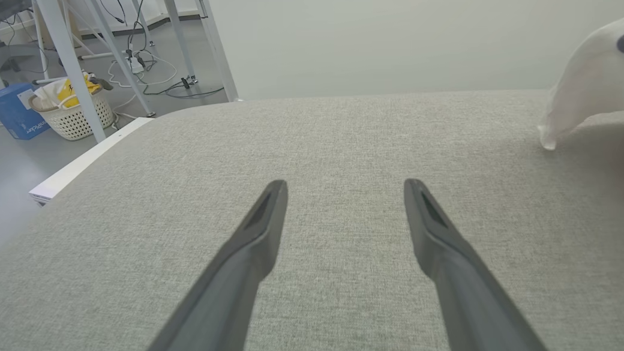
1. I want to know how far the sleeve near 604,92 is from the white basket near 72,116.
Straight line: 150.1 centimetres.
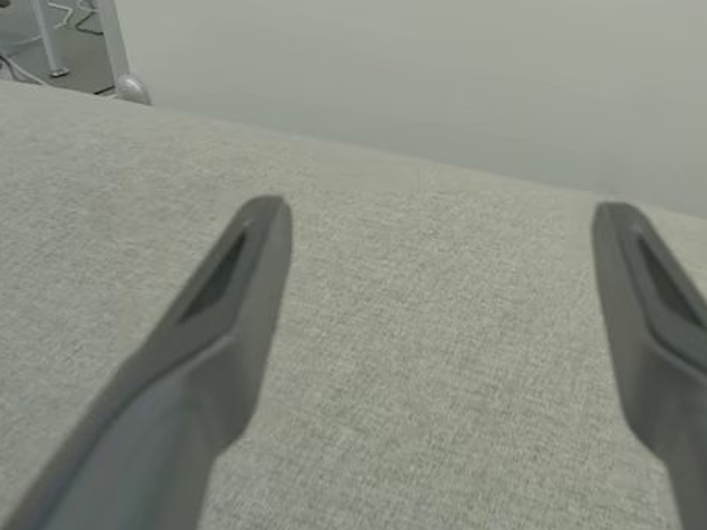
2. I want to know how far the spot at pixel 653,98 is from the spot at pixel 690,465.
Straight line: 52.6 centimetres.
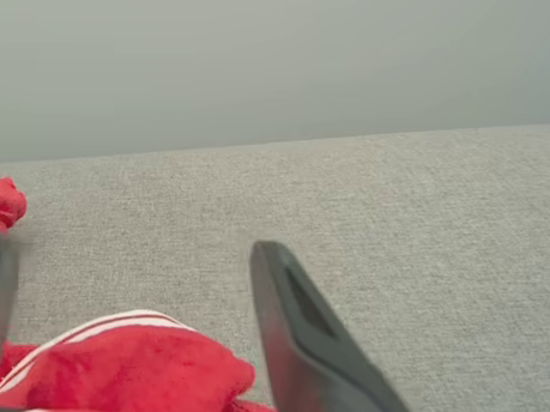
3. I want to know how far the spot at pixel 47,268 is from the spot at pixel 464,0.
Straight line: 47.9 centimetres.
